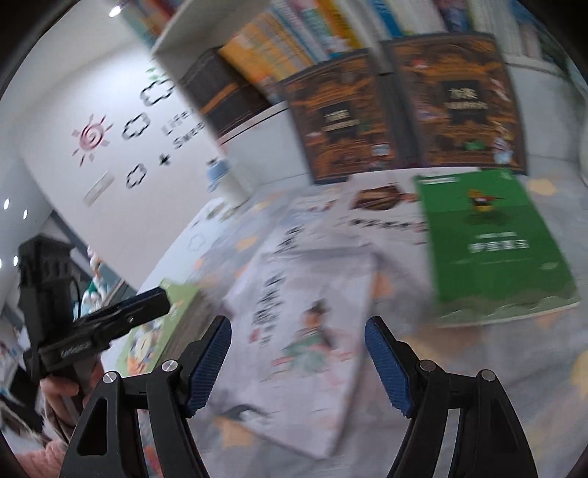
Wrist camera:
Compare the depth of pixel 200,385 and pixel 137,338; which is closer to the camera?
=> Pixel 200,385.
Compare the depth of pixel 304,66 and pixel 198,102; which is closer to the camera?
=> Pixel 304,66.
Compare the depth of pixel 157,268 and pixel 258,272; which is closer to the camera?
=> Pixel 258,272.
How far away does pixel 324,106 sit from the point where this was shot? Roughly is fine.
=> 333 millimeters.
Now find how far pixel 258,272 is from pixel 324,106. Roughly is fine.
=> 309 millimeters.
